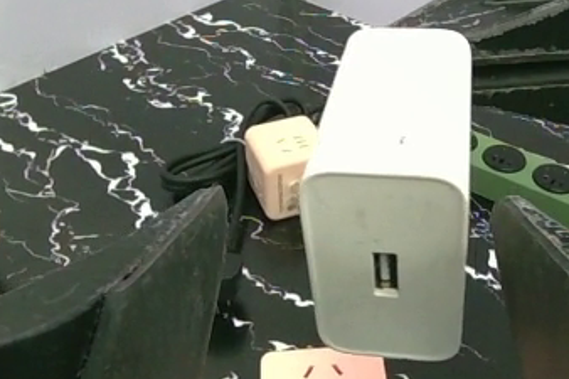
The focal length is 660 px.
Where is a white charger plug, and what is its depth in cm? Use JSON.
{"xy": [388, 179], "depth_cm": 11.8}
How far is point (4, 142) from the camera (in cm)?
58.3
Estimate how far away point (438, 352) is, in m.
0.142
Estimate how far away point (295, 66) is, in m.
0.718
